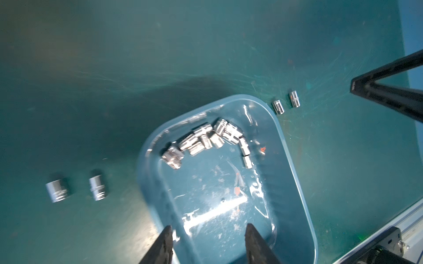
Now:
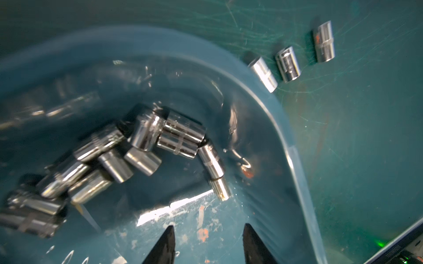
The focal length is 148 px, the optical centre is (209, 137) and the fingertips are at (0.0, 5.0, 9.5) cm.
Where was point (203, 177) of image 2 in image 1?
[239, 154]
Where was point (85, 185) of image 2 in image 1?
[195, 147]
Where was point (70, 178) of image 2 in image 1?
[190, 143]
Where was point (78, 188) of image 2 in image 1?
[193, 148]
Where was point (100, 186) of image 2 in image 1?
[201, 148]
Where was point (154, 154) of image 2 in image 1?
[221, 138]
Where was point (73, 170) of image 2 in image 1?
[192, 139]
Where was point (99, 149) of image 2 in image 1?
[202, 132]
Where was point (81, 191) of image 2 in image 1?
[194, 150]
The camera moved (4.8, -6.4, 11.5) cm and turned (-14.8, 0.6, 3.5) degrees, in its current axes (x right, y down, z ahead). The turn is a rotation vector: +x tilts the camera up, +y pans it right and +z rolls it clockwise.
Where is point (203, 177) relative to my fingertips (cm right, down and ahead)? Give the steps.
Same point in image 1: (239, 154)
Lens distortion: small
With the camera's turn undone = (239, 154) rotated by (14.8, -0.6, -3.5) degrees = (237, 114)
Disparity in y = 114 - 177 = -63 px
Pixels from centre = 114 - 137 = -23 px
Depth = (focal length * move down - pixels from centre * move ahead) / disparity = (148 * (-6.4) - (-23) * 11.5) / (-63) = (-947.2 - (-264.5)) / (-63) = -682.7 / (-63) = 10.8 cm
Right of the camera ≈ -0.5 cm
Down from the camera ≈ 2.7 cm
Offset = (right, down, depth) - fingertips = (-0.5, 2.7, 10.8) - (0.0, 5.0, 9.5) = (-0.5, -2.3, 1.3) cm
Between the fingers? no
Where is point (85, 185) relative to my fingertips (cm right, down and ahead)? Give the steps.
Same point in image 1: (195, 147)
Lens distortion: small
With the camera's turn undone = (195, 147) rotated by (14.8, -0.6, -3.5) degrees = (193, 109)
Disparity in x = 193 - 85 = 108 px
Pixels from centre = 193 - 209 = -16 px
Depth = (focal length * move right - pixels from centre * move ahead) / disparity = (148 * 4.8 - (-16) * 11.5) / 108 = (710.4 - (-184)) / 108 = 894.4 / 108 = 8.3 cm
Right of the camera ≈ -7.0 cm
Down from the camera ≈ 2.5 cm
Offset = (right, down, depth) - fingertips = (-7.0, 2.5, 8.3) - (0.0, 5.0, 9.5) = (-7.0, -2.5, -1.2) cm
Between the fingers? no
